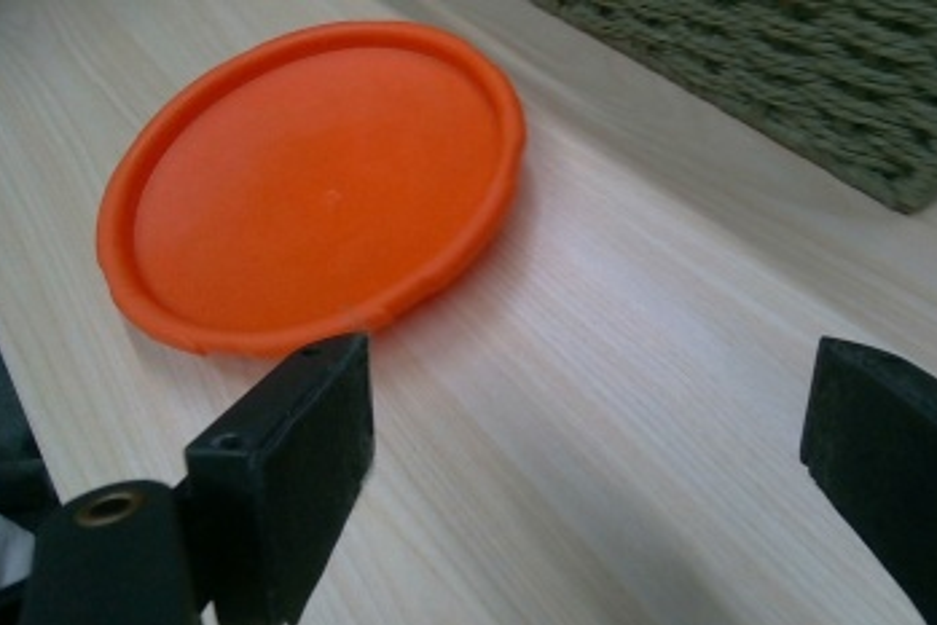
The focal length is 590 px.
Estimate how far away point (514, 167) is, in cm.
19.5
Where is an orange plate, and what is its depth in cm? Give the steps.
Pixel: (312, 186)
Endpoints: (97, 243), (521, 131)
Span in pixels = √((521 - 97)² + (243 - 131)²) = 439 px
Real span ≈ 14.8 cm
Depth = focal length × real span / span in pixels = 590 × 14.8 / 439 = 19.9 cm
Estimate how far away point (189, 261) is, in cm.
20.0
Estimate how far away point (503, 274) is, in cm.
19.4
